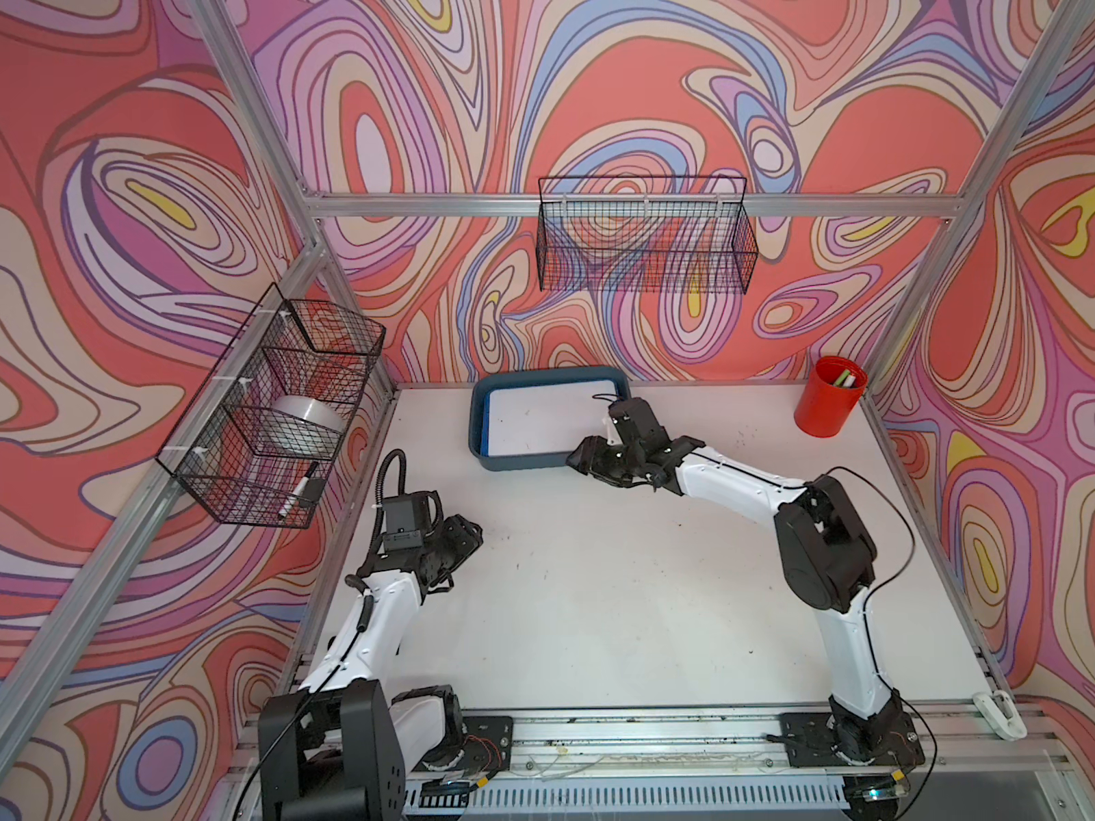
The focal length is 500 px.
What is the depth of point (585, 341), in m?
1.17
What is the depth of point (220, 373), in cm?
71.8
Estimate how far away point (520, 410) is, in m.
1.12
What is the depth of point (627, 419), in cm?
76.0
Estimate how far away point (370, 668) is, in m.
0.46
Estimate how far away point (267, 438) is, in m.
0.73
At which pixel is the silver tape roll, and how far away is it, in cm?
(314, 422), 71.1 cm
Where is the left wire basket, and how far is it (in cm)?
(263, 429), 71.6 cm
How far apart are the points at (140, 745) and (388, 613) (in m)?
0.38
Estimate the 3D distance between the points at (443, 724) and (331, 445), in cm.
41.9
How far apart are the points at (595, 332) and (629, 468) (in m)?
0.45
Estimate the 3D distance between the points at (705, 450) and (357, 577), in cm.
47.0
